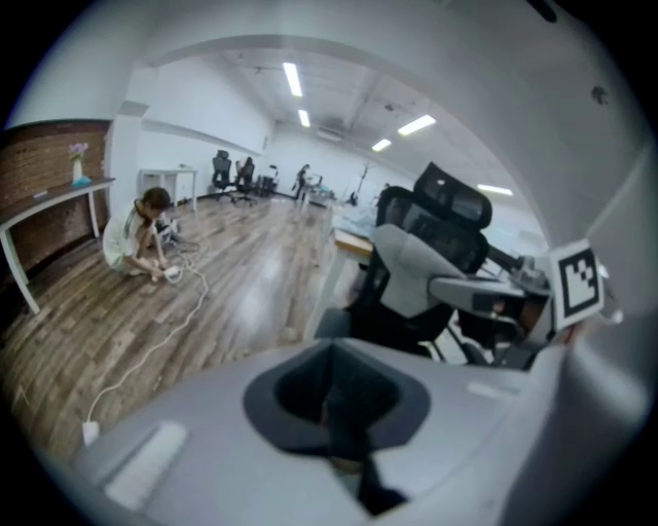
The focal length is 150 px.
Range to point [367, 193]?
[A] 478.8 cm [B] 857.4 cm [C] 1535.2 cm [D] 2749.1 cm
A
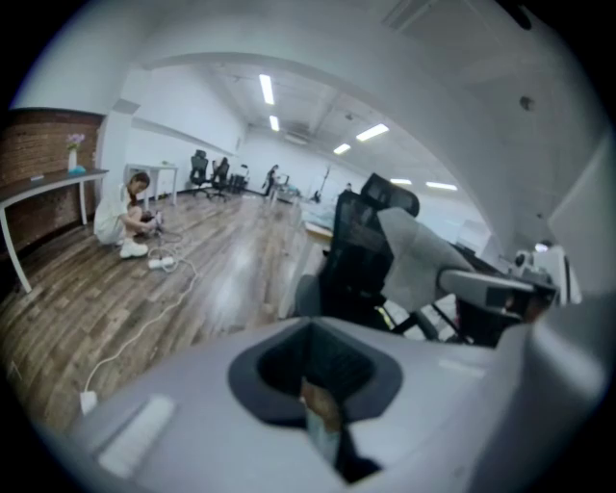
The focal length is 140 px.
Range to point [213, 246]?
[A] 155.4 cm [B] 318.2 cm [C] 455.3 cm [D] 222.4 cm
A
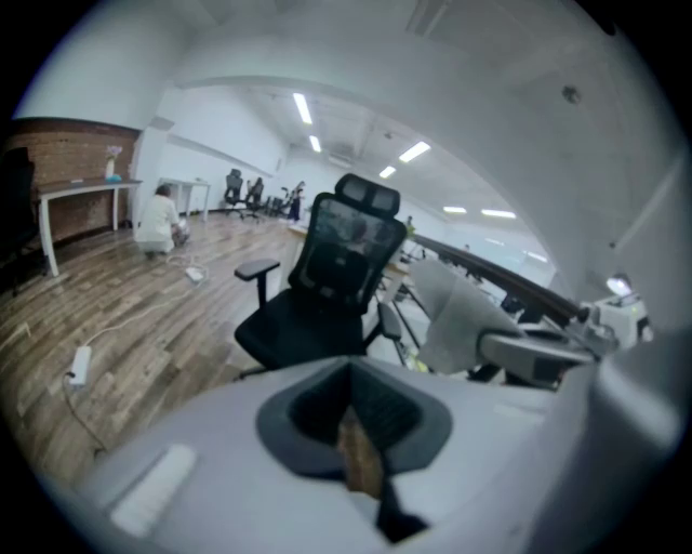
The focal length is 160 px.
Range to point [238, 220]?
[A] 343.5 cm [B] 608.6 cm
A
